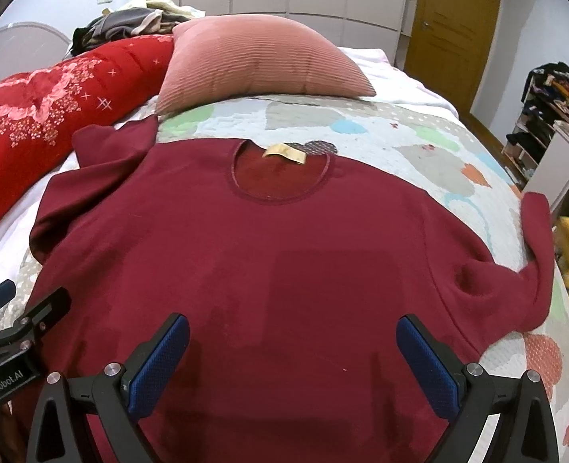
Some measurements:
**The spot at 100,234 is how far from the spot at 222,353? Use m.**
~0.161 m

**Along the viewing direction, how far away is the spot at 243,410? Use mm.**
Approximately 111 mm.

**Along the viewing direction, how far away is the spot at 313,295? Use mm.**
Roughly 161 mm.

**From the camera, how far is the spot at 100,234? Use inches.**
Maybe 7.2 in.

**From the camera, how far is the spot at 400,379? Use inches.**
Roughly 4.7 in.

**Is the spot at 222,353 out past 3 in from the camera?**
Yes

